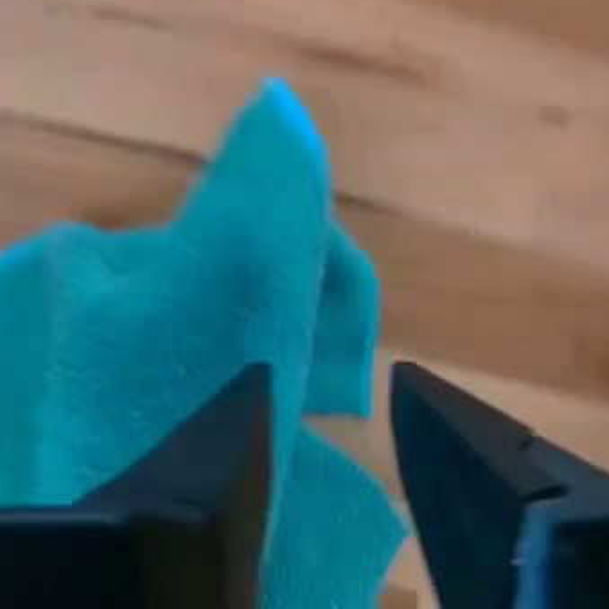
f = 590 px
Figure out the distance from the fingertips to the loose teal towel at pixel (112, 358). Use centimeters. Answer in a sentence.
Measured from the fingertips, the loose teal towel at pixel (112, 358) is 7.9 cm away.

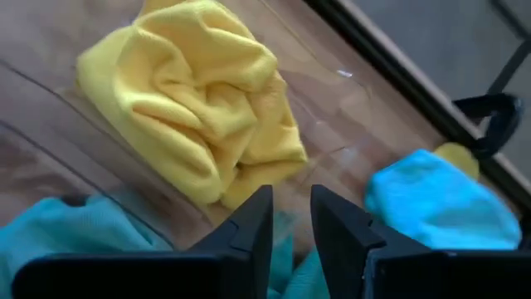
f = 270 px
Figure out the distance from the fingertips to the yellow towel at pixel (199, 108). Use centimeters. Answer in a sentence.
Measured from the fingertips, the yellow towel is 15.5 cm away.

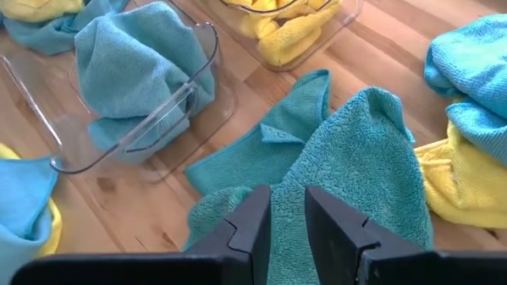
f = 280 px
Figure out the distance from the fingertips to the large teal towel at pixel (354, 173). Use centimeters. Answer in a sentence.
Measured from the fingertips, the large teal towel at pixel (354, 173) is 16.3 cm away.

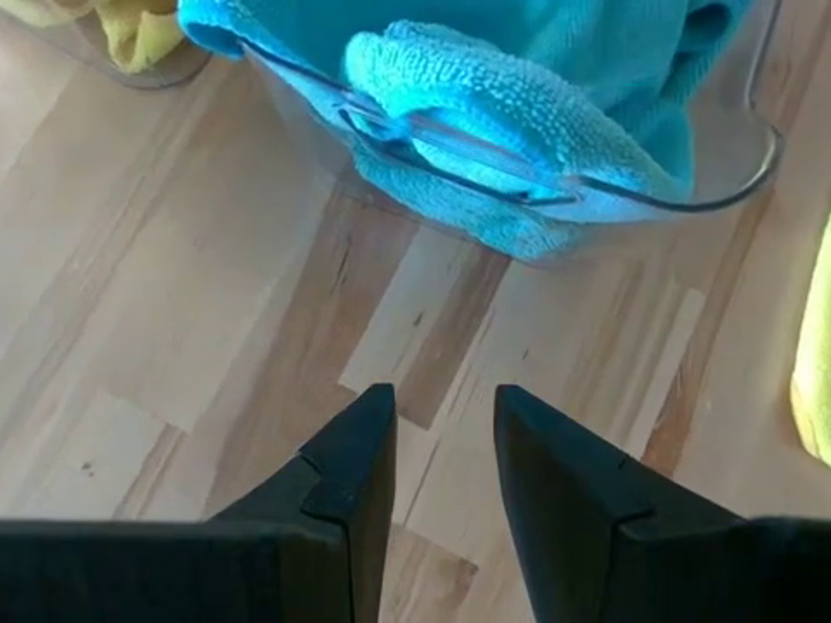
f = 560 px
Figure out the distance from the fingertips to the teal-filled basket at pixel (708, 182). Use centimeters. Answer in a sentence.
Measured from the fingertips, the teal-filled basket at pixel (708, 182) is 22.3 cm away.

